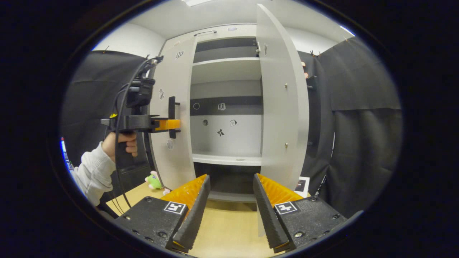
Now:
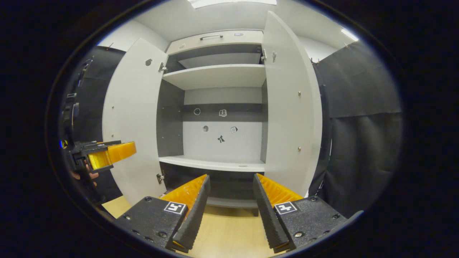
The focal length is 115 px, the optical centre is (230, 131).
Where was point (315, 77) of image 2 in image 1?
[301, 69]
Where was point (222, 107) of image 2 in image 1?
[220, 101]
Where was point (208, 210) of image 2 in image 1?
[208, 204]
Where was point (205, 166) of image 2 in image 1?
[204, 160]
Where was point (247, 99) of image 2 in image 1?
[245, 92]
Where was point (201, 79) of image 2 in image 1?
[198, 74]
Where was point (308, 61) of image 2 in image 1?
[294, 52]
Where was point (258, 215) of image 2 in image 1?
[257, 211]
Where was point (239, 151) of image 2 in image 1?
[239, 144]
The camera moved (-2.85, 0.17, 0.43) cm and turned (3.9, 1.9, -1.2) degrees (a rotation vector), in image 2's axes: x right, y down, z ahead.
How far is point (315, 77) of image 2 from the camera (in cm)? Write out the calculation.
Same point in image 1: (301, 69)
Lens distortion: too large to triangulate
Estimated depth ≈ 11.2 cm
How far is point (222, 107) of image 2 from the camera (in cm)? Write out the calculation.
Same point in image 1: (220, 101)
Lens distortion: too large to triangulate
Estimated depth ≈ 69.6 cm
